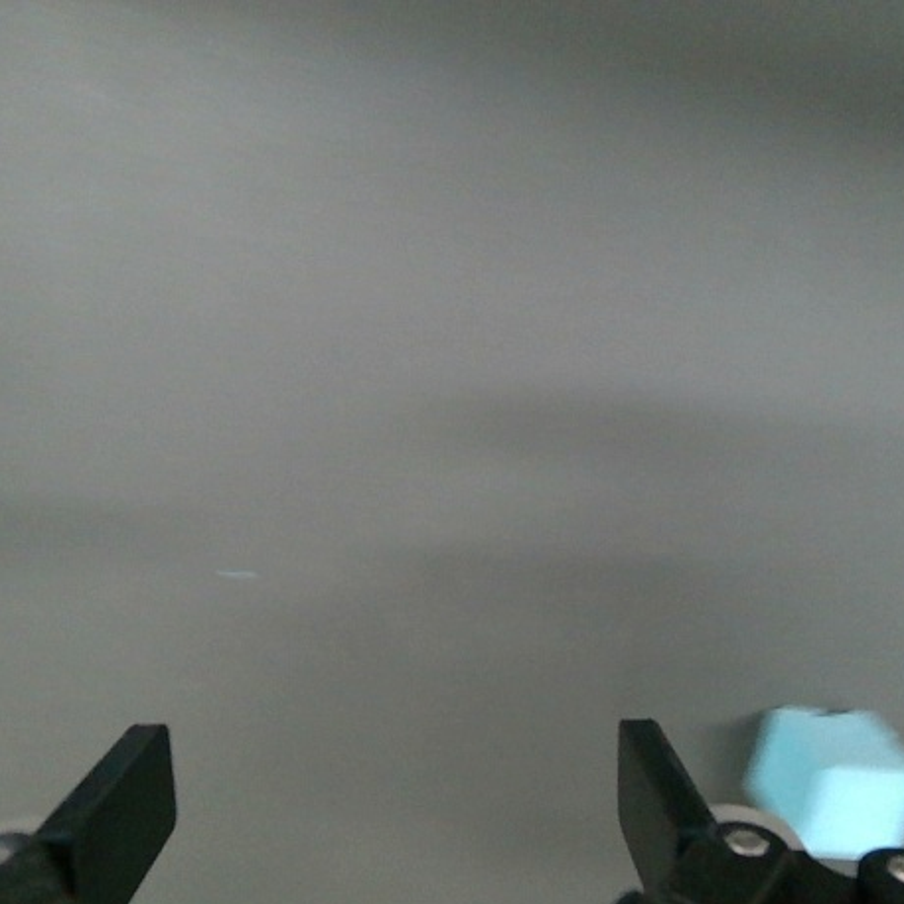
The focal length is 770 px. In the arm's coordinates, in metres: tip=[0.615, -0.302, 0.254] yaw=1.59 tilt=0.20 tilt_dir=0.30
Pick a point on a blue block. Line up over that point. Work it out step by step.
Blue block: at (837, 780)
Where the gripper would land: (399, 468)
Offset right in the picture ≈ 0.235 m
Offset up in the picture ≈ -0.174 m
Picture right, in the arm's axes = (cos(yaw), sin(yaw)) = (cos(1.59), sin(1.59)) = (-0.019, 1.000)
Picture up, in the arm's axes = (-sin(yaw), cos(yaw)) = (-1.000, -0.019)
Move = offset right × picture right + offset up × picture up = 0.235 × (-0.019, 1.000) + (-0.174) × (-1.000, -0.019) = (0.170, 0.238) m
Target = tip + move = (0.615, -0.302) + (0.170, 0.238) = (0.785, -0.064) m
Distance to move = √(0.170² + 0.238²) = 0.292 m
Already lined up (within 0.02 m)? 0.292 ≥ 0.02, so no
